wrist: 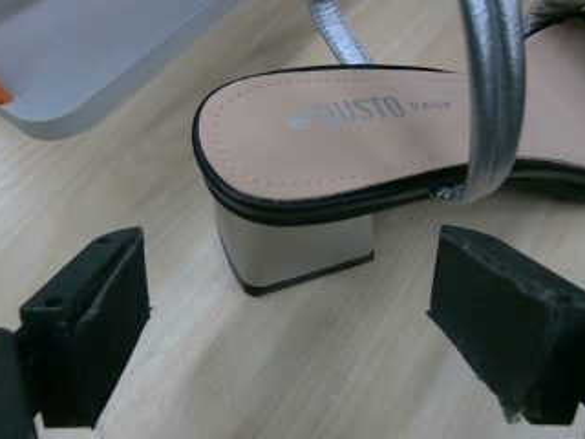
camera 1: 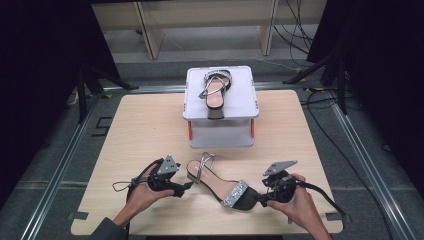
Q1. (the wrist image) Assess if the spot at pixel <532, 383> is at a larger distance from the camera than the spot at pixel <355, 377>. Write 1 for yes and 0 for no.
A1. 0

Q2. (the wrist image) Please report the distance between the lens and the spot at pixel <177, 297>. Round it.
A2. Maybe 15 centimeters.

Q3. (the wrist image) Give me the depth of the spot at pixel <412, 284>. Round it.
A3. Approximately 15 centimeters.

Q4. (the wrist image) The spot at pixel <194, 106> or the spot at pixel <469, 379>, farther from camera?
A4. That's the spot at pixel <194, 106>.

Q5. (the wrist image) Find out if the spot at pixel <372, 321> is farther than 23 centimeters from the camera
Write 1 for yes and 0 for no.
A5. 0

